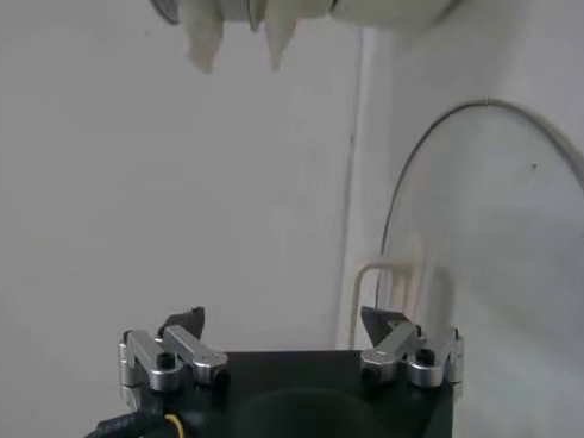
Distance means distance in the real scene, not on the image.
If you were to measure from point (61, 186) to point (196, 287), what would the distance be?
0.859ft

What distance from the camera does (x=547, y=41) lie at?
191 mm

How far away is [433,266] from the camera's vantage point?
0.290 metres

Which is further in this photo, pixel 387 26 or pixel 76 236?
pixel 76 236

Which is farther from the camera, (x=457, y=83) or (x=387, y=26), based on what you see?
(x=387, y=26)

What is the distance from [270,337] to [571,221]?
531 mm

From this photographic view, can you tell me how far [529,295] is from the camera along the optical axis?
0.186 m

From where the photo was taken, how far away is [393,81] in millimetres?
425

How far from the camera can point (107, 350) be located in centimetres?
61.9

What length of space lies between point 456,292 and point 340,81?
1.390ft

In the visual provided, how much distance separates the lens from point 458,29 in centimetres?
28.3

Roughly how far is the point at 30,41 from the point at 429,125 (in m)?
0.578

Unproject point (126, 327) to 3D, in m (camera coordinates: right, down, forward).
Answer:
(-0.271, 0.178, 0.618)

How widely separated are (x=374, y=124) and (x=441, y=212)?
0.236 meters

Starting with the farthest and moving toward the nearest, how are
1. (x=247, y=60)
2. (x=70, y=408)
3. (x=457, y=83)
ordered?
(x=70, y=408)
(x=247, y=60)
(x=457, y=83)

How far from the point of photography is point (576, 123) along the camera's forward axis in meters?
0.171

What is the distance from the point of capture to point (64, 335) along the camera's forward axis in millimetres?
608

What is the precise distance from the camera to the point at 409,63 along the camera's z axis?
37.8 cm

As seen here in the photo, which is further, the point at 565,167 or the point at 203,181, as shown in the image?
the point at 203,181

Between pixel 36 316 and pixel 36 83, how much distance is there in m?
0.364

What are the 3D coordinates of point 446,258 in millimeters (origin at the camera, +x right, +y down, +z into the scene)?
(103, 27, 269)

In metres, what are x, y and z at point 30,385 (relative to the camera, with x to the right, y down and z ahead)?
(-0.437, 0.277, 0.613)

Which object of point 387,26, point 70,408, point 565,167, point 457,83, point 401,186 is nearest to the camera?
point 565,167
